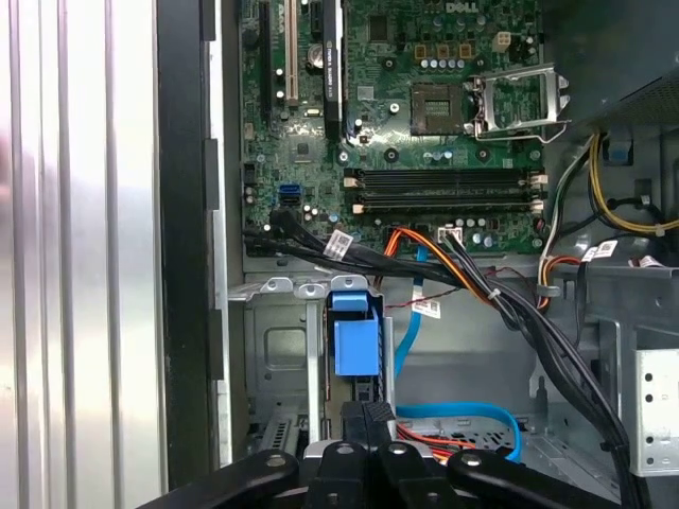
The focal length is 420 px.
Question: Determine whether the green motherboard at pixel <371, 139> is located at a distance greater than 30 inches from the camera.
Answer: No

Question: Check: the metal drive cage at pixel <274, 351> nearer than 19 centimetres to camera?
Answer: No

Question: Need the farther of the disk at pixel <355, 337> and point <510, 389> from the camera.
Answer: It would be point <510, 389>.

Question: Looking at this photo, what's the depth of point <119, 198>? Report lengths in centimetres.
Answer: It's roughly 35.7 centimetres from the lens.

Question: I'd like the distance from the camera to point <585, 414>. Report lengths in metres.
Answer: Around 0.235 metres.

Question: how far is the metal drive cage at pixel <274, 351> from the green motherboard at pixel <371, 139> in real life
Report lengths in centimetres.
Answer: About 19.3 centimetres apart.

